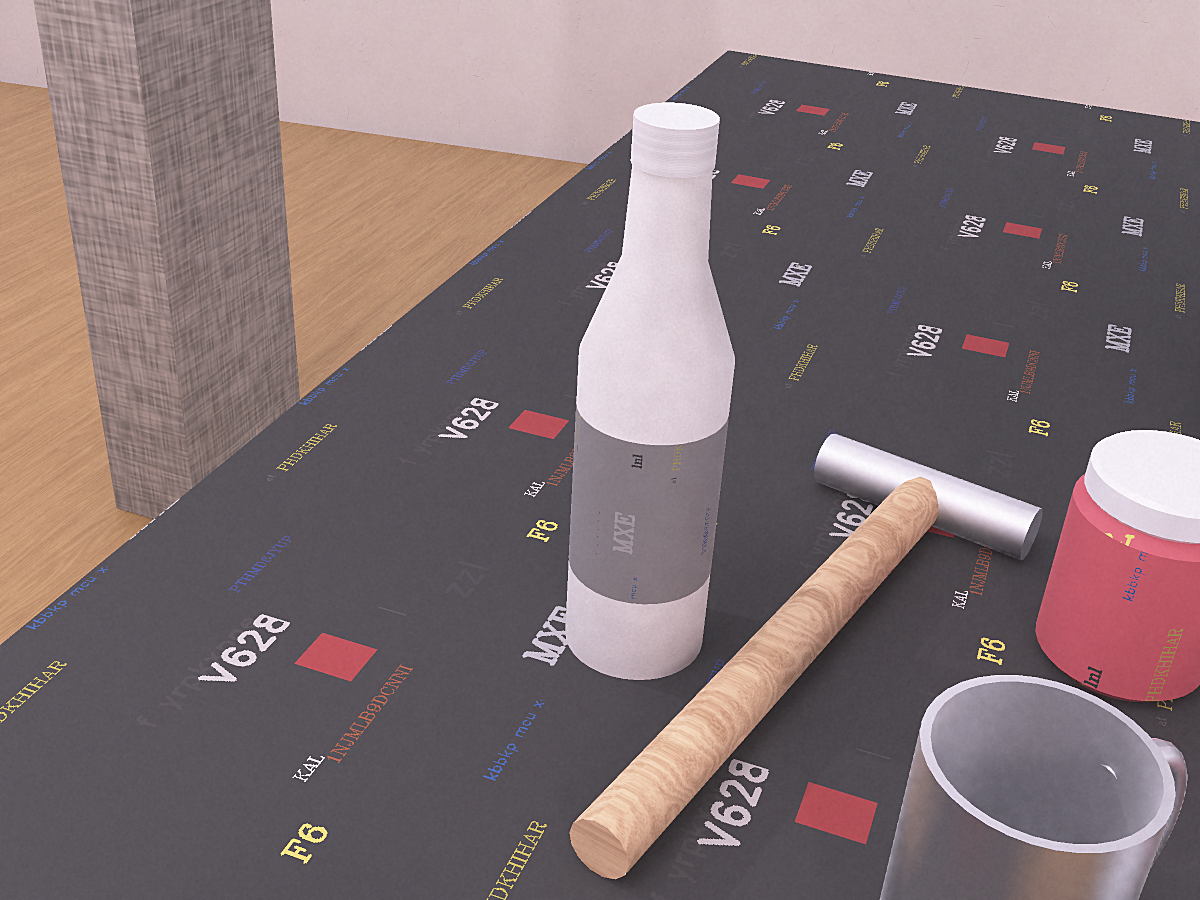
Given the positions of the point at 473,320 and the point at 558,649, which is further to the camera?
the point at 473,320

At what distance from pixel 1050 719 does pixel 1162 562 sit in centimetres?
14.9

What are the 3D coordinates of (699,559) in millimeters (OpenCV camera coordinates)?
(40, 44, 544)

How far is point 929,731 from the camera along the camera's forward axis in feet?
1.26

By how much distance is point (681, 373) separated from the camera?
0.49 metres

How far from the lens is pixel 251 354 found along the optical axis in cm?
172.0

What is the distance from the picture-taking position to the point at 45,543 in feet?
5.47

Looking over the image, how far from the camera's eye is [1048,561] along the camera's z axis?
0.65m

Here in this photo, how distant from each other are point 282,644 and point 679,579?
0.17m

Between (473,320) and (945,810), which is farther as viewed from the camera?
(473,320)

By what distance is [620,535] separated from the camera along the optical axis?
528 mm

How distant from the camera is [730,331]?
850 millimetres

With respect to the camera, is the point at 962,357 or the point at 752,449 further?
the point at 962,357

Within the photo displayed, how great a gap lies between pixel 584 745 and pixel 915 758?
0.578 feet

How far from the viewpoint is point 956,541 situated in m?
0.66

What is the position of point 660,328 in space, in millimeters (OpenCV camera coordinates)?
(22, -44, 487)

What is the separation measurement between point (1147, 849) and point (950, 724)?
6.6cm
